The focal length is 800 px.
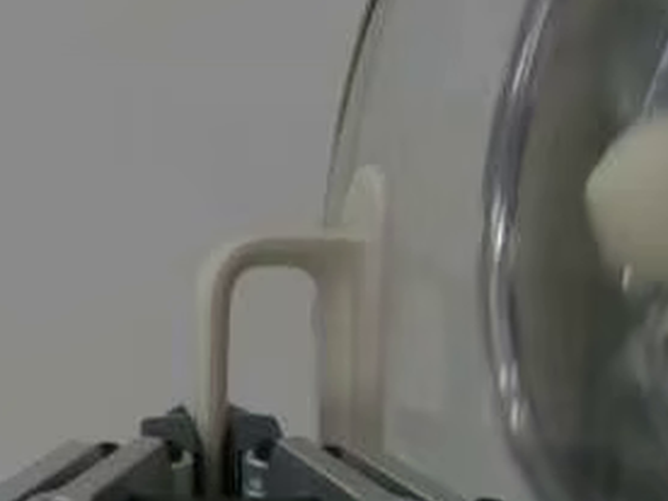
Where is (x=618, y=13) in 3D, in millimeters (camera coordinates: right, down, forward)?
(126, -108, 389)

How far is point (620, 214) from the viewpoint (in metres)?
0.357

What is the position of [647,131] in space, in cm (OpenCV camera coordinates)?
(13.1, -5.1, 37.0)

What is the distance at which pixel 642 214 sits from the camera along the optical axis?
0.351 meters

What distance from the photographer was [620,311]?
384 millimetres

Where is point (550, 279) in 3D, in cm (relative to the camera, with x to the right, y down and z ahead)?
(9.6, 1.3, 39.1)

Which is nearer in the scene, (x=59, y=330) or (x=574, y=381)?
(x=574, y=381)

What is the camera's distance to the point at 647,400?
14.08 inches

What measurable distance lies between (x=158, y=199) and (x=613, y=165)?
1.068 ft

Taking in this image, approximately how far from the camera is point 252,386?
57.4 cm

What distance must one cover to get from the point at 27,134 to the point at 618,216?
408 mm

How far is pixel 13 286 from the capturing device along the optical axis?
54.5cm

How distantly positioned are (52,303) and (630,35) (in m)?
0.394

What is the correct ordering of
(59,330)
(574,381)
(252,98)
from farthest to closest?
(252,98) → (59,330) → (574,381)

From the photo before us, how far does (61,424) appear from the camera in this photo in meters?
0.537

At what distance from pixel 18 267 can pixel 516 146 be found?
0.351m

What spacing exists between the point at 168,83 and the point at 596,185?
0.344 meters

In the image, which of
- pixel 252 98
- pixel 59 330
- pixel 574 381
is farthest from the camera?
pixel 252 98

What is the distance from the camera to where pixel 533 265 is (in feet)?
1.291

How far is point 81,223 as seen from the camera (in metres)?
0.563

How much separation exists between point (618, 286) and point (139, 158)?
34.3 centimetres
